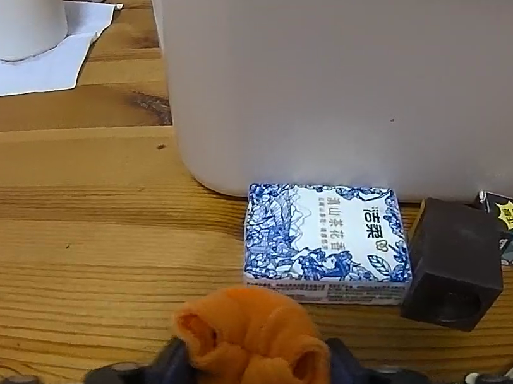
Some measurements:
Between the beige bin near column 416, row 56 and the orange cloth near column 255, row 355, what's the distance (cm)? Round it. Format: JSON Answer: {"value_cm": 11}
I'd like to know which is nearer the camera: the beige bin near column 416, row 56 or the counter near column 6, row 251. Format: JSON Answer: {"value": "beige bin"}
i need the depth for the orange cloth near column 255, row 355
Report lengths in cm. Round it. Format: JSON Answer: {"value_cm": 14}
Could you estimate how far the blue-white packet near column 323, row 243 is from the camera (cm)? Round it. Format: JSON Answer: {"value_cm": 18}
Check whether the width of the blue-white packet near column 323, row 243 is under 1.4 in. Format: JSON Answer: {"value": false}
